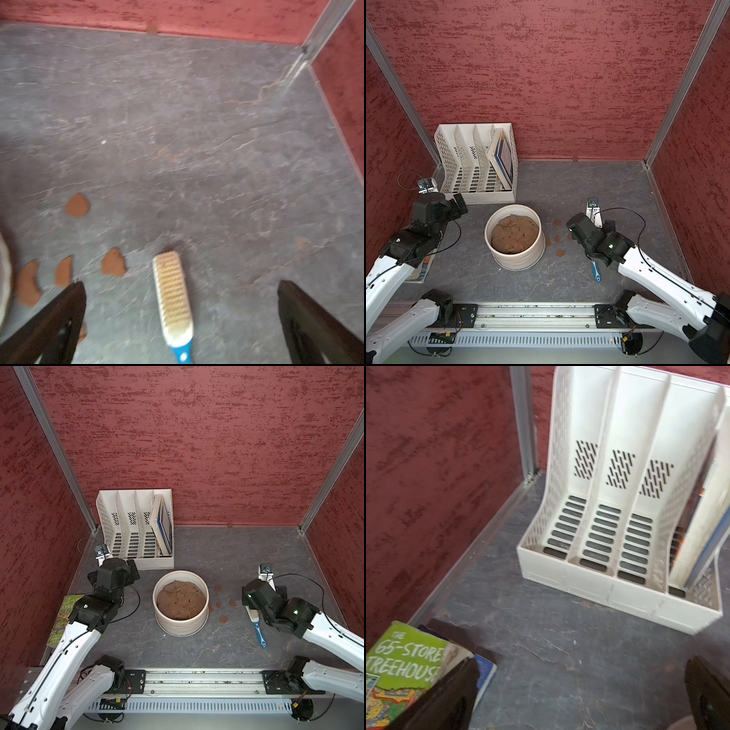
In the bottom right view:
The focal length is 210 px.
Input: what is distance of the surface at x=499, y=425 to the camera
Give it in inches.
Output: 19.3 in
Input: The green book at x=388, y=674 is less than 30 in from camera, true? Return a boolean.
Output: true
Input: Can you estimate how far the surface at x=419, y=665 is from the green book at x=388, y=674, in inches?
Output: 1.5 in
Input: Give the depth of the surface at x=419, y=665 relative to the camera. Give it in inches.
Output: 12.4 in
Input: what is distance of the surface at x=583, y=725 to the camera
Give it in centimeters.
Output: 29.3 cm
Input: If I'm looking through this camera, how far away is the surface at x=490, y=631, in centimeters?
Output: 37.3 cm
